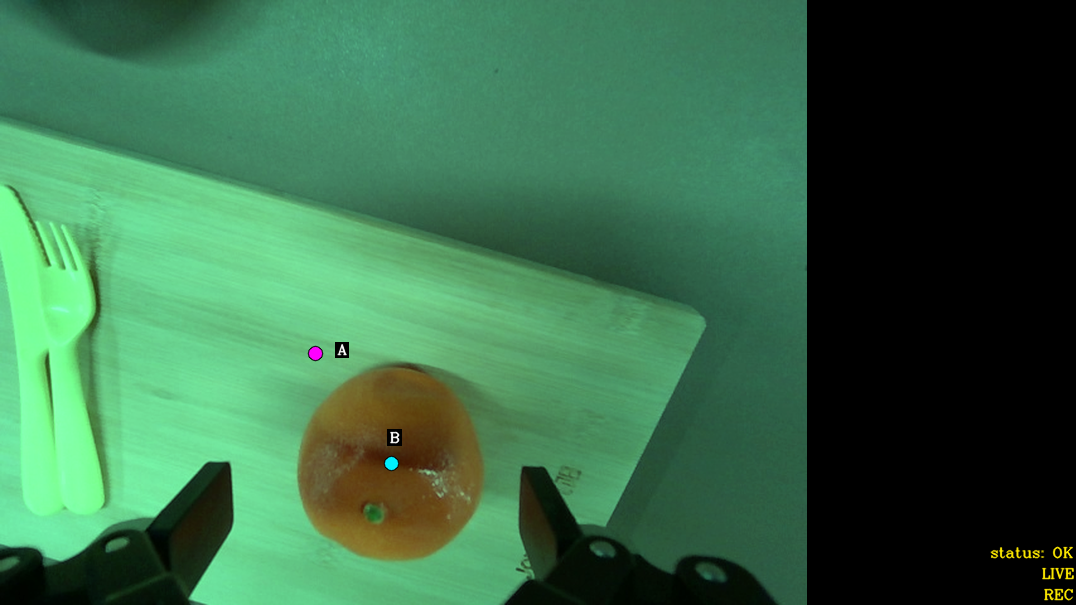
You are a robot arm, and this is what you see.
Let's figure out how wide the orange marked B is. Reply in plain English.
Close to 7.3 cm.
